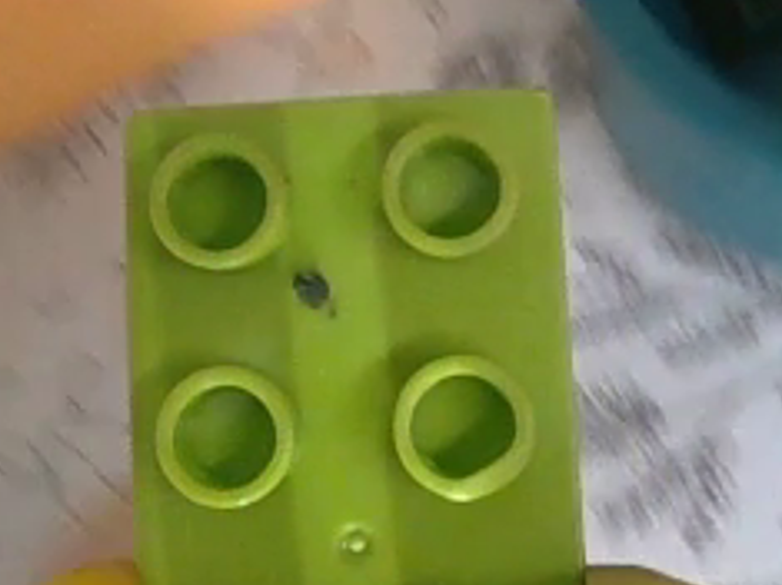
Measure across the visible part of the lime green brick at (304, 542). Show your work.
Actual size ≈ 3.0 cm
Edges: (137, 552), (579, 526)
Size in pixels = √((579 − 137)² + (552 − 526)²) = 443 px
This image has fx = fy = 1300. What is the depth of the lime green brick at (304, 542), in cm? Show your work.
Distance = focal length × actual size / size in pixels = 1300 × 3.0 / 443 = 8.8 cm
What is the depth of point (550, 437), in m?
0.09
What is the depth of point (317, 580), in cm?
8.7
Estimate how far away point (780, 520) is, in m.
0.19
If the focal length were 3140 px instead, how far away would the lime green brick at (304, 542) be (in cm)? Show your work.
Distance = focal length × actual size / size in pixels = 3140 × 3.0 / 443 = 21.3 cm
